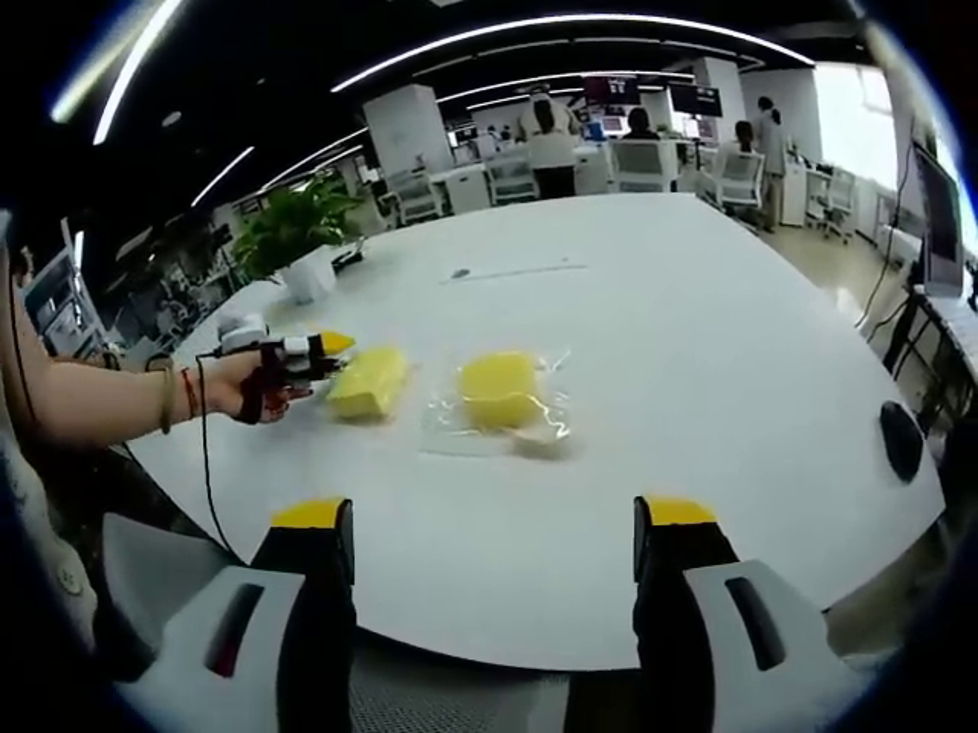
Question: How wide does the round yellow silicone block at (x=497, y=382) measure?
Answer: I'd put it at 7.3 cm.

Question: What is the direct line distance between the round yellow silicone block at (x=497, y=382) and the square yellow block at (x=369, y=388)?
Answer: Straight line: 15.0 cm.

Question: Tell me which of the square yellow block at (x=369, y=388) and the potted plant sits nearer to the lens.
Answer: It's the square yellow block.

